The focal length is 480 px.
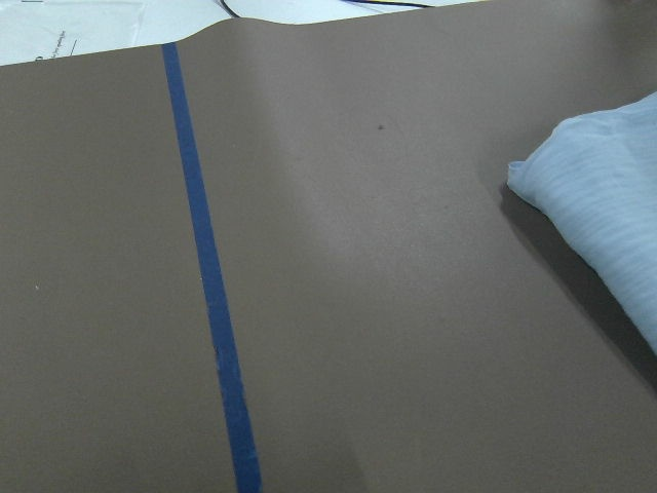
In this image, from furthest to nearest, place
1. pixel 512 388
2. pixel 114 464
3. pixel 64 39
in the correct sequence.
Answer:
1. pixel 64 39
2. pixel 512 388
3. pixel 114 464

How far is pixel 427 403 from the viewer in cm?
21.4

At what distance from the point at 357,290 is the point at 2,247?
18.5 cm

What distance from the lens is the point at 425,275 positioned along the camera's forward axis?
0.816 ft

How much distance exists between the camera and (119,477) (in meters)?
0.19

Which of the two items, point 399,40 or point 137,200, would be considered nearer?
point 137,200

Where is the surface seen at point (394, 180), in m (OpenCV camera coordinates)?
(0.039, -0.041, 0.282)

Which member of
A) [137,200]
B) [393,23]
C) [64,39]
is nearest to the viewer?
[137,200]

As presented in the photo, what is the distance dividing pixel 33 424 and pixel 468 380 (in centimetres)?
19.1

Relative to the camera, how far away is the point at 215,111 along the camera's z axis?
0.30m

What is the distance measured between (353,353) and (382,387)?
0.066ft

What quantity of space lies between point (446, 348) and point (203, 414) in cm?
11.5

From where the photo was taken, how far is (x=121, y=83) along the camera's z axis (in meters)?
0.32

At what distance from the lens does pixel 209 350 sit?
222 mm

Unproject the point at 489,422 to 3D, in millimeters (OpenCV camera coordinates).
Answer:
(71, 76, 211)

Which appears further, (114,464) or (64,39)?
(64,39)

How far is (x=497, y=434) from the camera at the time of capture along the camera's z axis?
8.19 inches

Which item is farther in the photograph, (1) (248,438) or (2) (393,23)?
(2) (393,23)

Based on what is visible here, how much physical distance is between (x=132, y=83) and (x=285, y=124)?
0.11m

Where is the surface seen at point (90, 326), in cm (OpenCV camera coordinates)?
(-11.3, 3.6, 22.6)

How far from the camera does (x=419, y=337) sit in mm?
231

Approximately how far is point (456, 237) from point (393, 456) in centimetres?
12.0

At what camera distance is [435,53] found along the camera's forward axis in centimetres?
34.7
